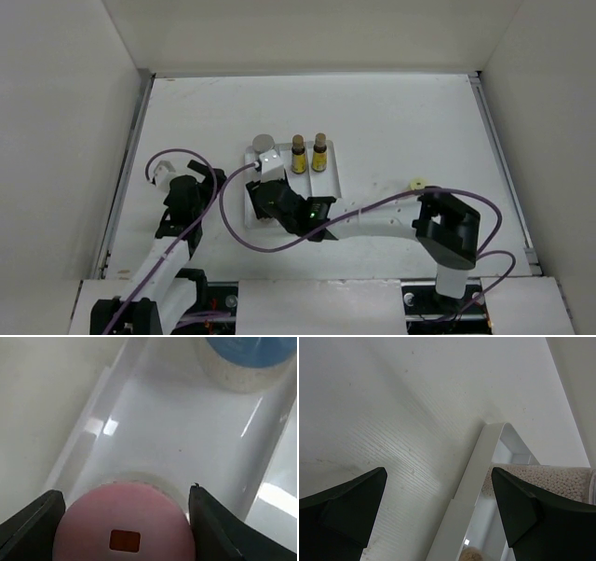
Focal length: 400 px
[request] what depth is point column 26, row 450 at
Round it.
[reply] 0.27 m.
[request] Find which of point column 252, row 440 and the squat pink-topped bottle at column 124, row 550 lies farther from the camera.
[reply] Point column 252, row 440.
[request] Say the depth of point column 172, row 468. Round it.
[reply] 0.25 m.
